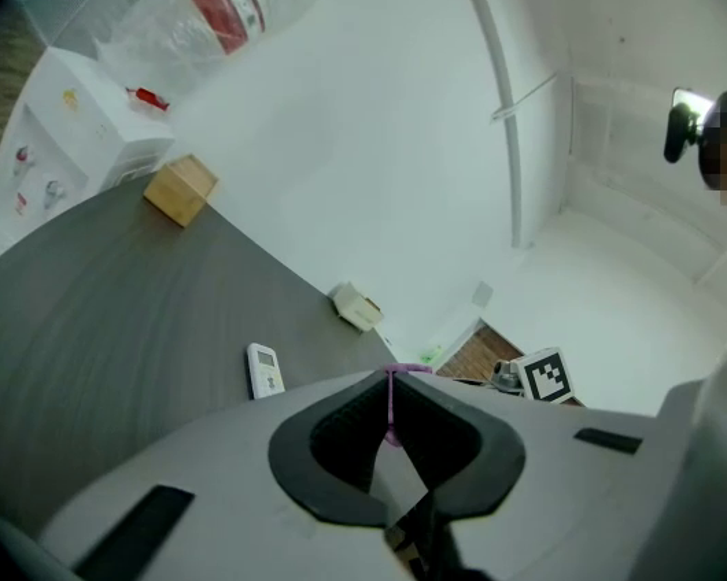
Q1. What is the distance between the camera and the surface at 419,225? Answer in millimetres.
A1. 959mm

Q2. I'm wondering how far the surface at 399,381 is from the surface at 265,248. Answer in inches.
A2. 28.8in

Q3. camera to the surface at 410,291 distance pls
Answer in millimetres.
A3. 1220mm

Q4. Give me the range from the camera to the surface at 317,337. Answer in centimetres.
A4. 56.7cm

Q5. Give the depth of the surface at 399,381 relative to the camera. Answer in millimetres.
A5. 102mm

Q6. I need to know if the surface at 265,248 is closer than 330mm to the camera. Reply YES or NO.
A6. NO

